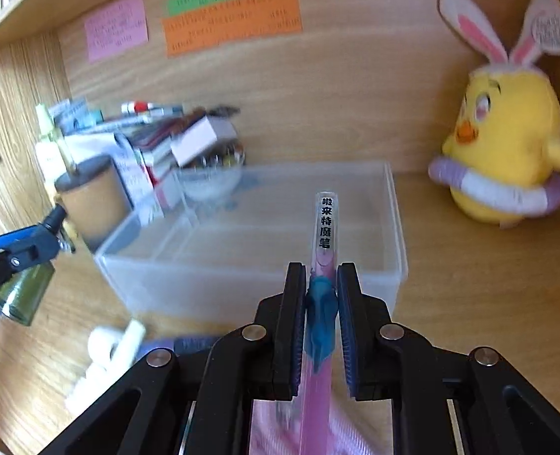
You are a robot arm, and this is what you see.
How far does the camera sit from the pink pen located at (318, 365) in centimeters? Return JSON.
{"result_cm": 10.0}
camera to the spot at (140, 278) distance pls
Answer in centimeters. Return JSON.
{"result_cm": 24.1}
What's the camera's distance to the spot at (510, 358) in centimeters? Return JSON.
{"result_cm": 17.0}
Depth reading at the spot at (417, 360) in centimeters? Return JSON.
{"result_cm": 6.2}
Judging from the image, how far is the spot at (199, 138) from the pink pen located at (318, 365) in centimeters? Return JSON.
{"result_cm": 34.6}
